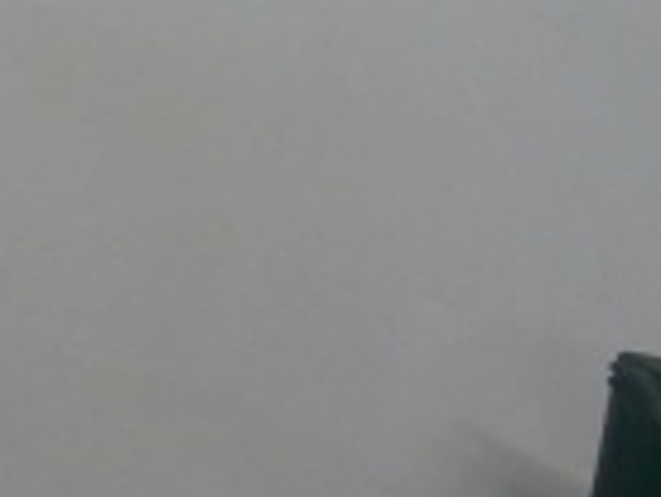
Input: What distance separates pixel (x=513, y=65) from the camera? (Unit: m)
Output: Approximately 0.148 metres.
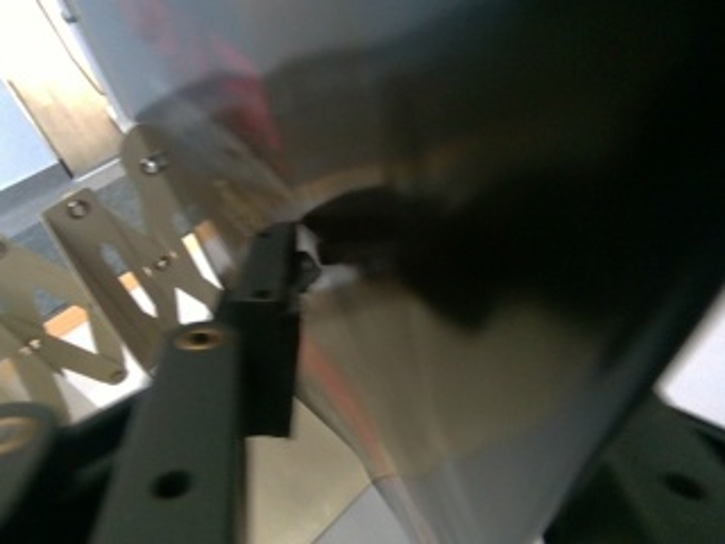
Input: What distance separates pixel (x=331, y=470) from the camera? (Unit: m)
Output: Approximately 0.274 metres.
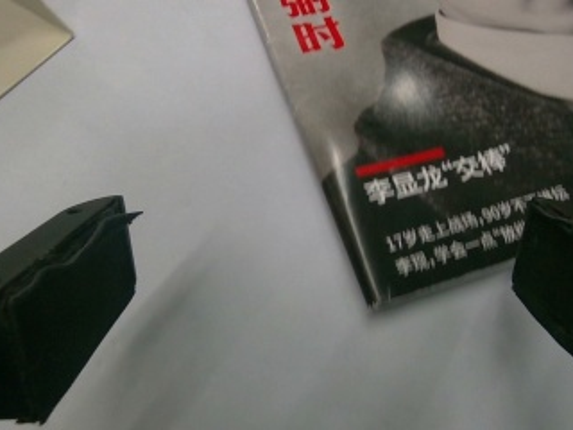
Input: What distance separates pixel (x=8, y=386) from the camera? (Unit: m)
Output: Approximately 0.057 metres.
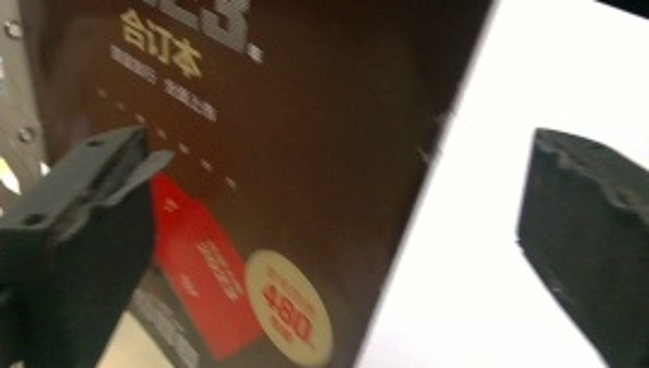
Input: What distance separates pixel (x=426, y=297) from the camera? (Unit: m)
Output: Approximately 0.310 metres.
